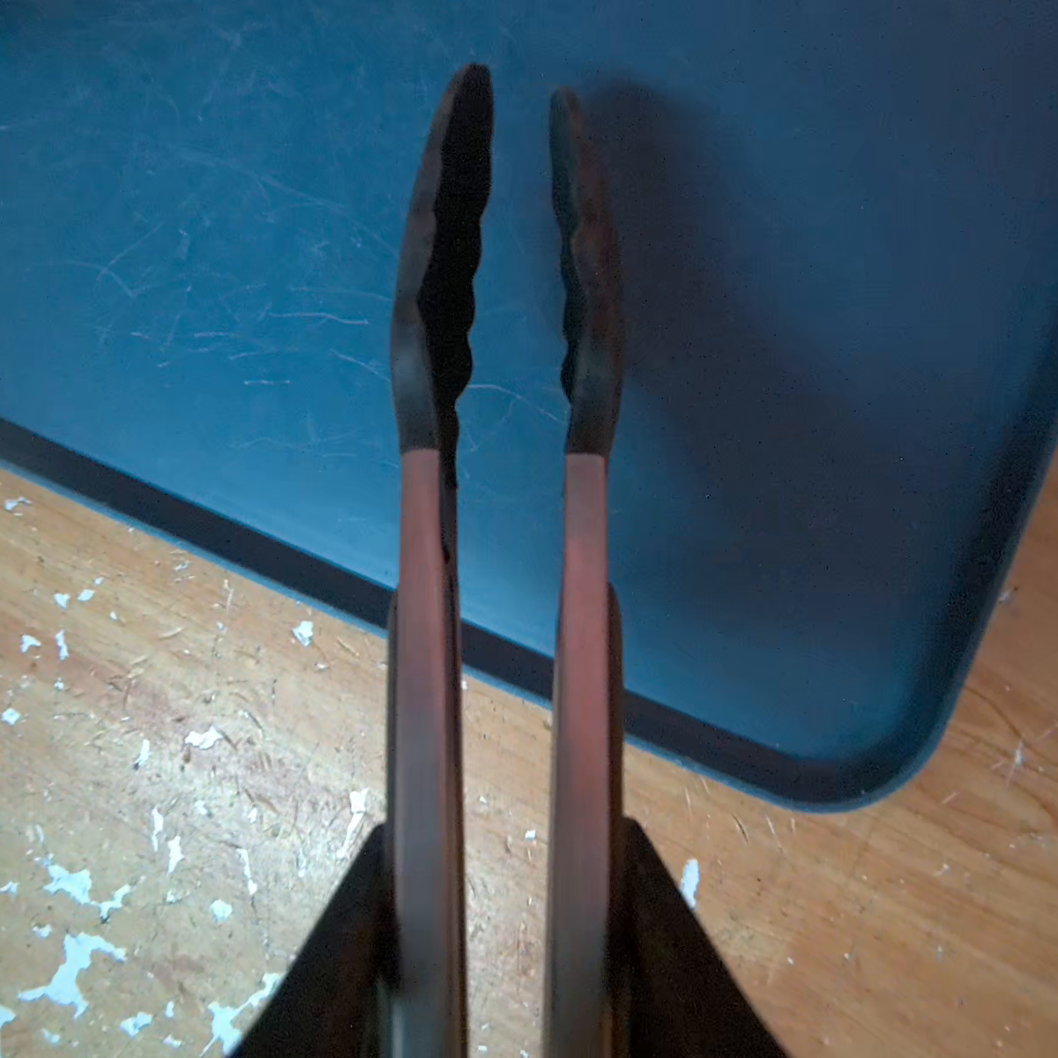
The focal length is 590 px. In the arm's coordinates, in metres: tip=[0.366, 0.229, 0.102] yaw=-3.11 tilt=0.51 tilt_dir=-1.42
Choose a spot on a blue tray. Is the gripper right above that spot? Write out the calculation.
Blue tray: at (70, 222)
Going straight down, the gripper lands at: (529, 709)
Offset right in the image ≈ -0.144 m
Offset up in the image ≈ 0.140 m
Image right, in the arm's axes = (cos(yaw), sin(yaw)) = (cos(-3.11), sin(-3.11)) = (-1.000, -0.032)
Image up, in the arm's axes = (-sin(yaw), cos(yaw)) = (0.032, -1.000)
Move = offset right × image right + offset up × image up = -0.144 × (-1.000, -0.032) + 0.140 × (0.032, -1.000) = (0.148, -0.135) m
New position = tip + move = (0.366, 0.229) + (0.148, -0.135) = (0.514, 0.094) m
Length of the move = √(0.148² + (-0.135)²) = 0.200 m
Lined up (within 0.02 m)? 0.200 ≥ 0.02, so no
